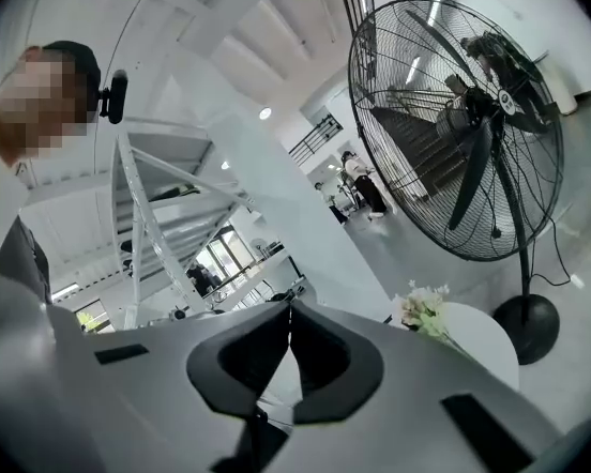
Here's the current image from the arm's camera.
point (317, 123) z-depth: 4.927 meters
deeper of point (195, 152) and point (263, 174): point (195, 152)
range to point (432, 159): 1.898 meters
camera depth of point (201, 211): 0.778 meters
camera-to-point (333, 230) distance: 0.746 meters
